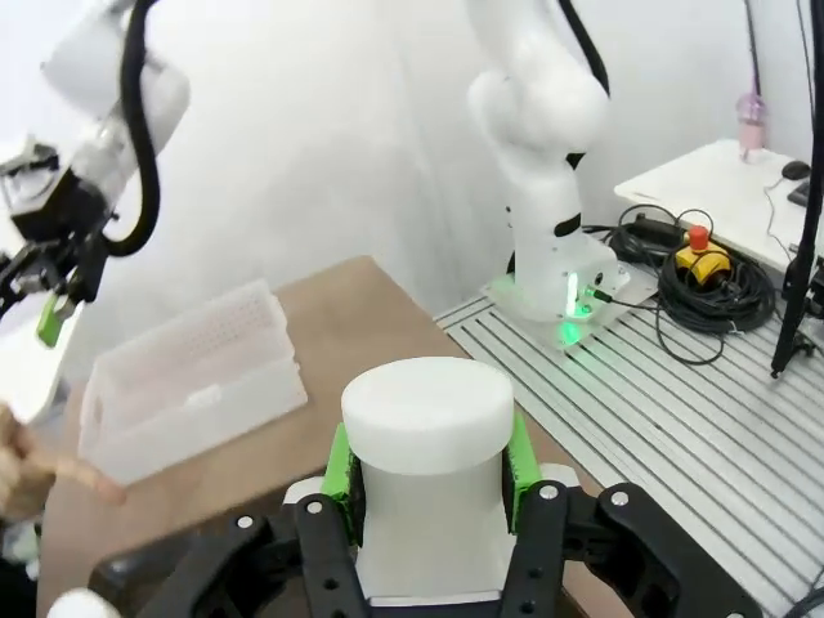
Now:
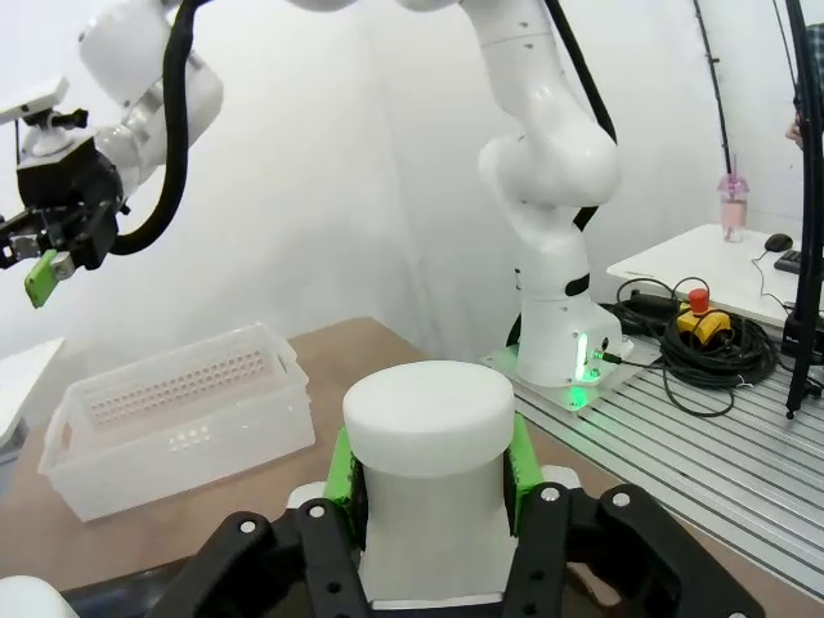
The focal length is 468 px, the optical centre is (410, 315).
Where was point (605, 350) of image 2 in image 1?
[598, 286]
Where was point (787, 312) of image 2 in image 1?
[790, 256]
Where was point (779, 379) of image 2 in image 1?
[773, 327]
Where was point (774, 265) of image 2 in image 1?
[787, 197]
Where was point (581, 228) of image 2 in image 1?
[574, 166]
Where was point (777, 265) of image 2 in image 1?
[790, 197]
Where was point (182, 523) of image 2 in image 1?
[198, 483]
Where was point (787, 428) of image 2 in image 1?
[772, 387]
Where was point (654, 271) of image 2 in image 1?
[661, 194]
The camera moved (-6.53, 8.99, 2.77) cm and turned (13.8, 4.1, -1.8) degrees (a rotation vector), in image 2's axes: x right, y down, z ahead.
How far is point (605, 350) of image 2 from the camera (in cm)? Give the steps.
Same point in image 1: (598, 286)
Lens distortion: too large to triangulate
Estimated depth ≈ 80.9 cm
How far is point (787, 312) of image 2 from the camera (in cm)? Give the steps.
Same point in image 1: (790, 256)
Lens distortion: too large to triangulate
Estimated depth ≈ 76.3 cm
